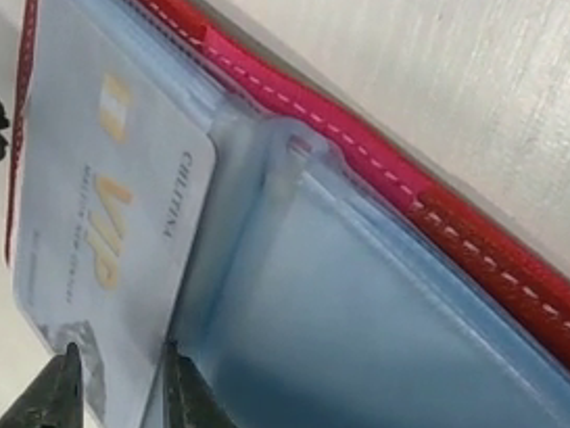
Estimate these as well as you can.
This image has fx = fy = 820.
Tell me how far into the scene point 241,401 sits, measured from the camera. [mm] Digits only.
141
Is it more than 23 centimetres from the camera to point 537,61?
no
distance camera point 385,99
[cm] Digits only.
12
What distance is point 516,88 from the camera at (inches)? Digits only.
4
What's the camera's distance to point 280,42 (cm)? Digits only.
13
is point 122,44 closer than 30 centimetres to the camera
yes
